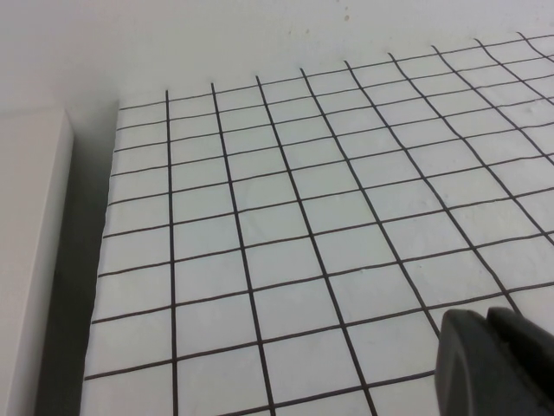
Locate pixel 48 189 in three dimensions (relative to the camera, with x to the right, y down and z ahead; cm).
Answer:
(-20.4, -2.3, 47.8)

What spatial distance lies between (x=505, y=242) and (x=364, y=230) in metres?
0.097

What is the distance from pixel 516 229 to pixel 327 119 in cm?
21.7

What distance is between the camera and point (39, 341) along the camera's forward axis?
0.369 metres

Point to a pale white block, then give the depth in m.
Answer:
(30, 250), 0.413 m

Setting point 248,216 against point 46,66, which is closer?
point 248,216

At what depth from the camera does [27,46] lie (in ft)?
1.812

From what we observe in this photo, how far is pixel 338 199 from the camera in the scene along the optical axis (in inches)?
16.68

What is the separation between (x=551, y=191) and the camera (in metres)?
0.409

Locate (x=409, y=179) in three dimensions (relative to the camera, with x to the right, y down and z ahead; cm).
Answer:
(11.3, -2.9, 43.4)

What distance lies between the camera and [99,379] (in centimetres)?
31.5

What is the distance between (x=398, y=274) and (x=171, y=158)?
0.820ft

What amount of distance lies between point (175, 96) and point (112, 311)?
31.5 centimetres

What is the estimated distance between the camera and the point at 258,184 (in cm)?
45.2

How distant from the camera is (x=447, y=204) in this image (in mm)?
405

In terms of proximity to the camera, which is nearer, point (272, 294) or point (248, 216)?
point (272, 294)

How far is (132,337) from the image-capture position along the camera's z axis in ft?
1.104

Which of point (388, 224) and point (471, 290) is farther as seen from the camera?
point (388, 224)
